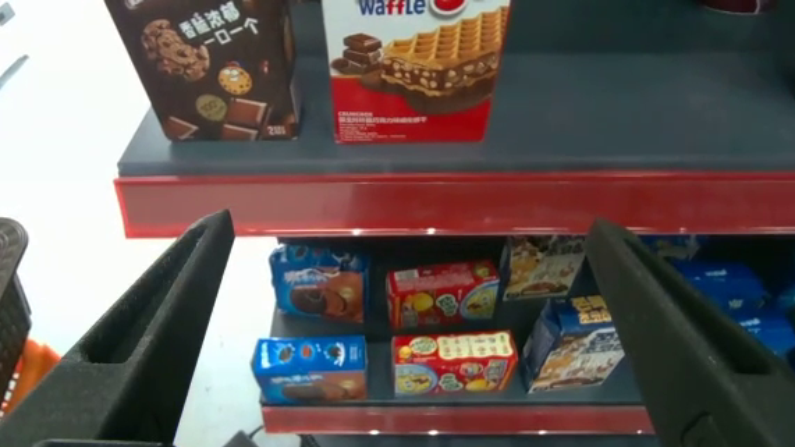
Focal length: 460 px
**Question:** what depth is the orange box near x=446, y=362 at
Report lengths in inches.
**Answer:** approx. 20.8 in

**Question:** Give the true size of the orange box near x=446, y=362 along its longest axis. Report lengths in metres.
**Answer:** approx. 0.144 m

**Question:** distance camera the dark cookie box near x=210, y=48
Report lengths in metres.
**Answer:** approx. 0.230 m

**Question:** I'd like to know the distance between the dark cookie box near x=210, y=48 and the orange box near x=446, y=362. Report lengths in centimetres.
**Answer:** approx. 41.2 cm

